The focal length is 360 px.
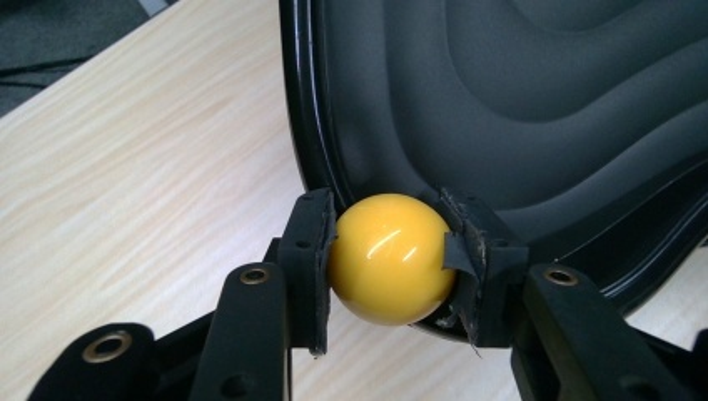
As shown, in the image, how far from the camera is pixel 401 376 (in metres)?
0.20

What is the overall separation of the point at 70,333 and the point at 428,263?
9.90 inches

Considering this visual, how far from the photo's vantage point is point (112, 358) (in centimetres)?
5.4

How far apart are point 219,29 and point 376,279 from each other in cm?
28.6

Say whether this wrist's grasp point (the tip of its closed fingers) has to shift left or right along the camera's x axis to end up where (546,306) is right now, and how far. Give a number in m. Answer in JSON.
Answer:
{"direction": "right", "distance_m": 0.023}

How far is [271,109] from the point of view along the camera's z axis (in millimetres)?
266

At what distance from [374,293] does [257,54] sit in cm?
25.1

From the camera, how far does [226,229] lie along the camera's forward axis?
240 millimetres

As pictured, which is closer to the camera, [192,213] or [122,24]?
[192,213]

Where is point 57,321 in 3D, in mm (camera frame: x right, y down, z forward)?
(-191, 78, 231)

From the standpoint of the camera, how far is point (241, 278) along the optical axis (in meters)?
0.07

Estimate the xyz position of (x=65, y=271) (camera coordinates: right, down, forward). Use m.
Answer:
(-0.193, 0.047, 0.241)

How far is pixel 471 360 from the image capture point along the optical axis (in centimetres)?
20.1

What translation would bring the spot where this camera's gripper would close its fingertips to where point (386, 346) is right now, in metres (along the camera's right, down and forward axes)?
(0.009, 0.076, 0.094)

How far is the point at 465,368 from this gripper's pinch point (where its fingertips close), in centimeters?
13.3

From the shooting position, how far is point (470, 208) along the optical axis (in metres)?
0.10

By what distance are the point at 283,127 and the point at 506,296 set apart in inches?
8.41

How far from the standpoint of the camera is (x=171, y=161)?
0.854ft

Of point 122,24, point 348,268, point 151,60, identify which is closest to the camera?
point 348,268

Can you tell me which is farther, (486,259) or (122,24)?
(122,24)

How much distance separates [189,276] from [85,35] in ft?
4.38

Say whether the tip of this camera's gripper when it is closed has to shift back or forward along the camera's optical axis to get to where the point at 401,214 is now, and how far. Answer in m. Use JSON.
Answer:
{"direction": "back", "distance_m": 0.021}

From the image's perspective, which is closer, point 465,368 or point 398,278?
point 398,278

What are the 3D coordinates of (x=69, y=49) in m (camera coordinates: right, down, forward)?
(-0.910, -0.486, 1.151)

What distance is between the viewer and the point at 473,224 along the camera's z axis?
0.09 metres

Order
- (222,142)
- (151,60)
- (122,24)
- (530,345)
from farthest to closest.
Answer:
(122,24) → (151,60) → (222,142) → (530,345)

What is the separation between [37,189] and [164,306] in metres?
0.14
